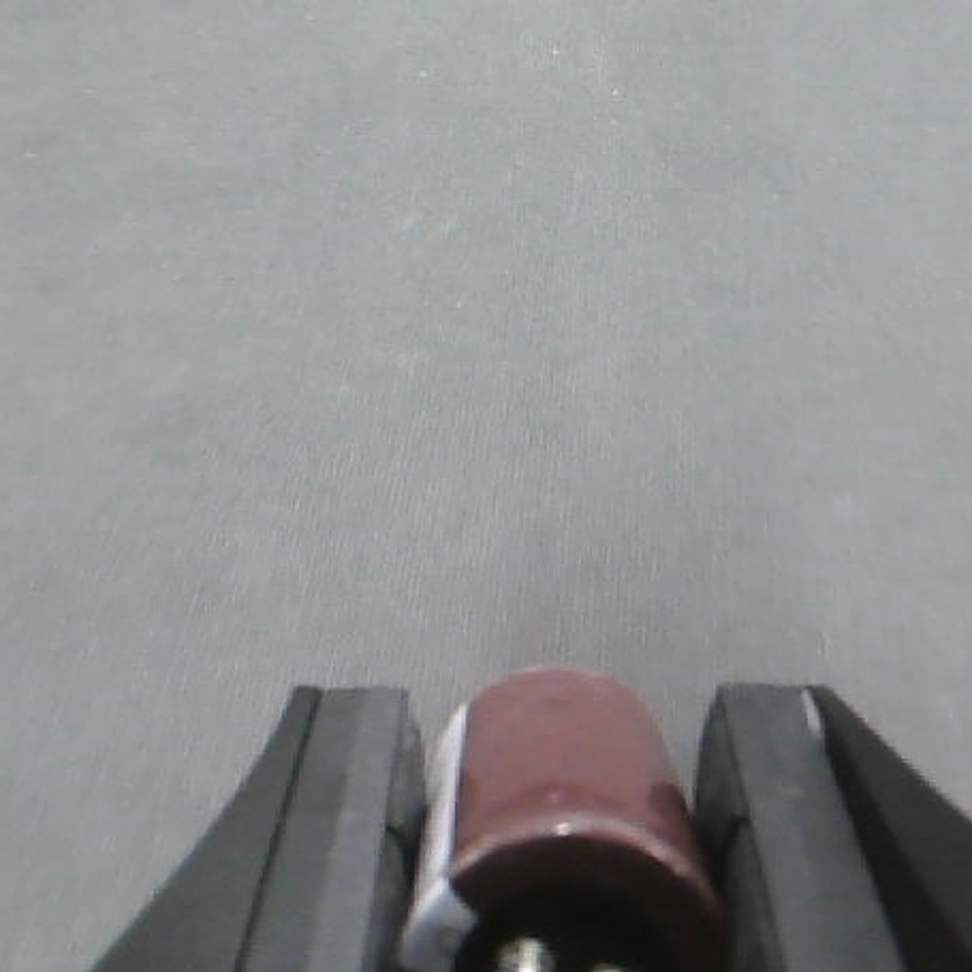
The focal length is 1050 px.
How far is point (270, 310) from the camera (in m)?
0.409
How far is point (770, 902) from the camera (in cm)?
8.3
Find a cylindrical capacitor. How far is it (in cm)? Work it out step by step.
Pixel: (567, 906)
Opposite edges: (424, 847), (695, 847)
Size in pixels = 695 - 424 = 271 px
True size ≈ 2.5 cm
Distance from the camera = focal length · true size / size in pixels = 1050 · 2.5 / 271 = 9.7 cm
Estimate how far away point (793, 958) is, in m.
0.078
